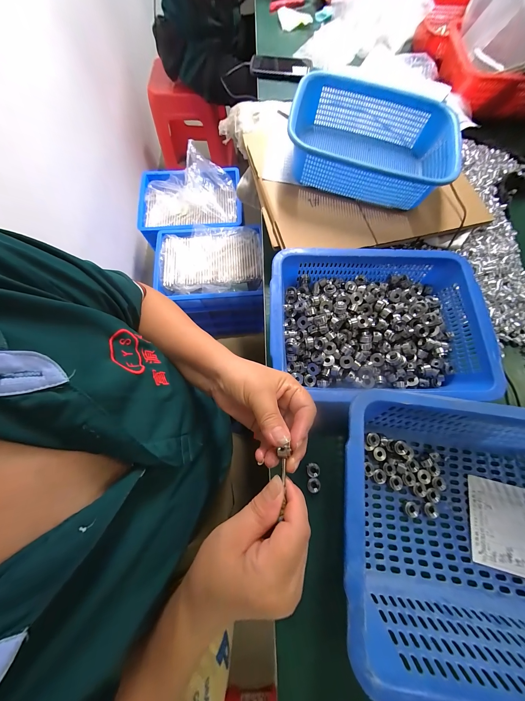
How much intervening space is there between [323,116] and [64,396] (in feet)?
2.02

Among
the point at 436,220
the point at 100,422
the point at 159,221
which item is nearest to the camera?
the point at 100,422

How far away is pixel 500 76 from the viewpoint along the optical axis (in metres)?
0.49

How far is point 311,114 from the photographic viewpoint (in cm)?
43.3

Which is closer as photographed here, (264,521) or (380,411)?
(264,521)

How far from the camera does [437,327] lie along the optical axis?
1.108 ft

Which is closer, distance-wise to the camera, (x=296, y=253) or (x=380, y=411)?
(x=380, y=411)

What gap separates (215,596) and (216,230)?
38.14 inches

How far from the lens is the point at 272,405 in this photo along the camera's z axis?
0.709ft

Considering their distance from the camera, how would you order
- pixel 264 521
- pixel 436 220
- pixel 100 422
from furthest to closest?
1. pixel 436 220
2. pixel 264 521
3. pixel 100 422

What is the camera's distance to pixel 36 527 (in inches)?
5.18

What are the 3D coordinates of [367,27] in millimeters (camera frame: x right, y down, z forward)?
(283, -868, 609)

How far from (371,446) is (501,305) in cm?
36.4

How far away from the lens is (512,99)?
1.722 feet

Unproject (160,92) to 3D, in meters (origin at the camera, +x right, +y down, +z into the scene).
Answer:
(-0.458, -1.154, 1.016)

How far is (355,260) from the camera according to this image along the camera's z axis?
1.177 feet

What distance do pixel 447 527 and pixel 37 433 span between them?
49.6 cm

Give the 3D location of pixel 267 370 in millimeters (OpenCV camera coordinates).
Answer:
(5, 22, 248)

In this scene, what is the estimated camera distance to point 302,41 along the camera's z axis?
0.62 meters

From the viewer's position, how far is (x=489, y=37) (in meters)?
0.49

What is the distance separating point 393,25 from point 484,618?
1.24 metres

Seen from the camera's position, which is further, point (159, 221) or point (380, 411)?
point (159, 221)

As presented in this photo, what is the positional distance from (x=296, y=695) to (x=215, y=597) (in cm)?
29.5
